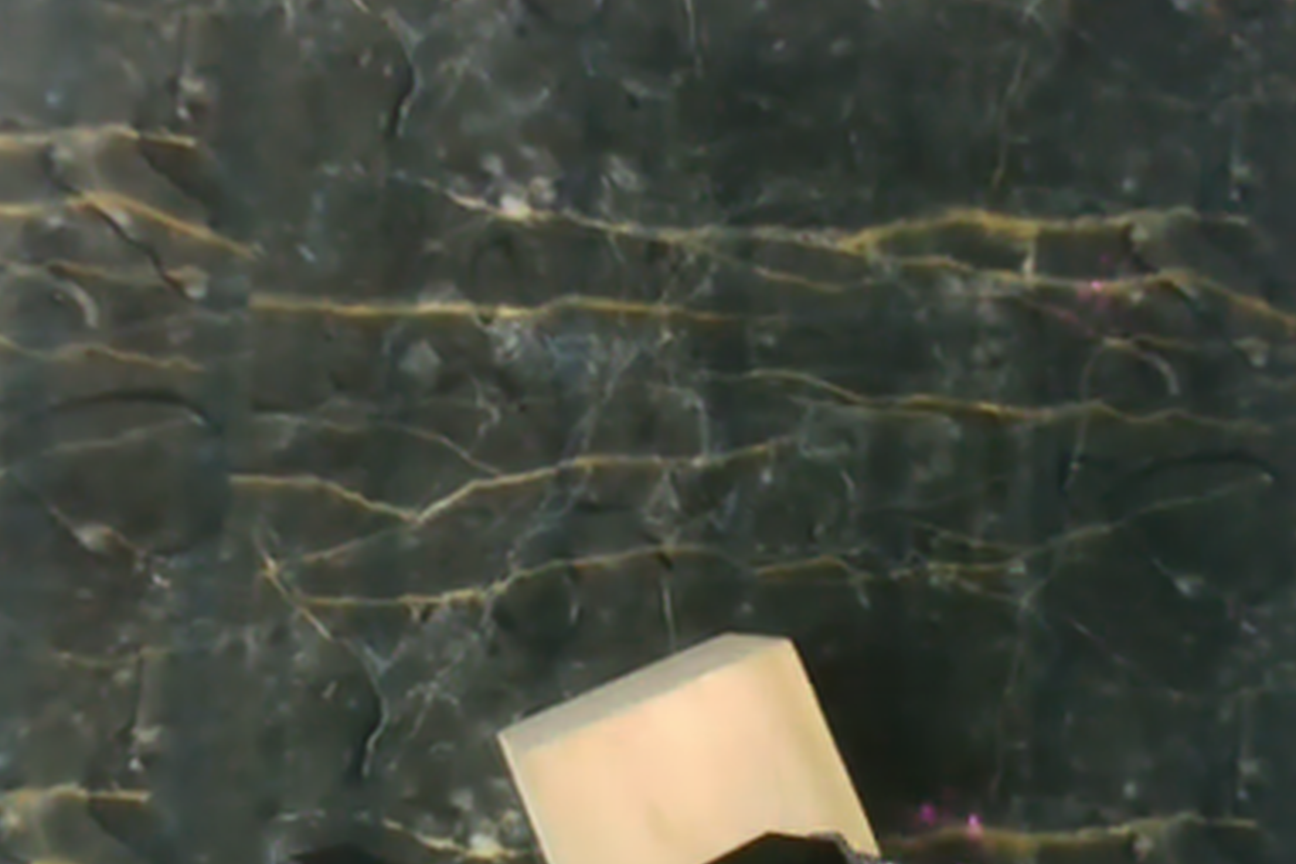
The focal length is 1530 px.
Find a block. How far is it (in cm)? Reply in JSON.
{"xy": [675, 770], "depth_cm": 29.7}
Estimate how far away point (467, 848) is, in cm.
34.9
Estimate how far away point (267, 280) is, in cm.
35.7
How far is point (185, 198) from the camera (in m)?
0.356
